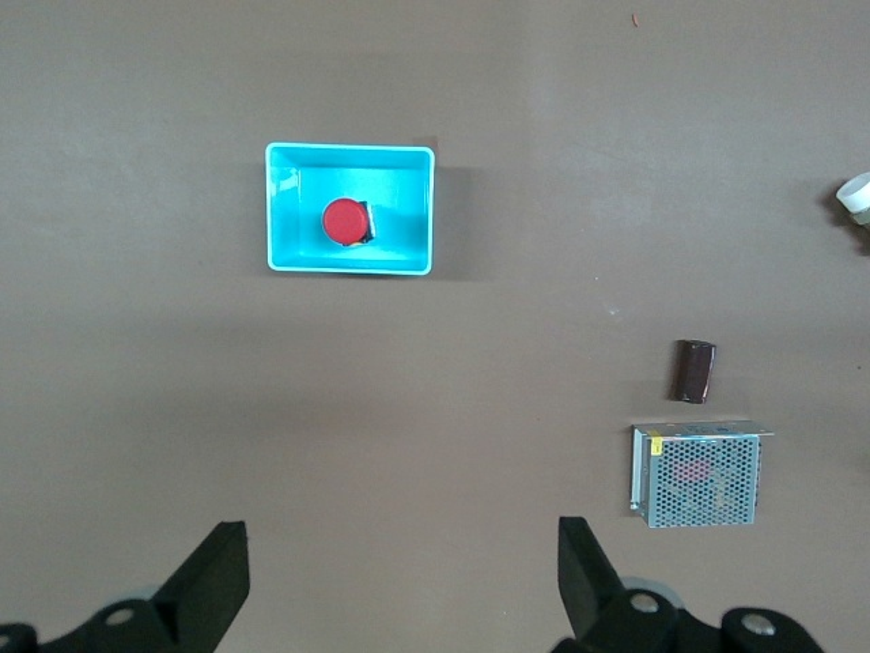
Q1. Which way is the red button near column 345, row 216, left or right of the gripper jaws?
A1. Left.

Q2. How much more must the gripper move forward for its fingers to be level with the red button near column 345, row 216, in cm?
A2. 29.3 cm.

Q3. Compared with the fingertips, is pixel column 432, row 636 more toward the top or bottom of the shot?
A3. Bottom.

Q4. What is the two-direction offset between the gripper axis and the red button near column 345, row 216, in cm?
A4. Left by 6.9 cm; up by 13.4 cm.

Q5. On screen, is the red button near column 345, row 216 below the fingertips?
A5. No.

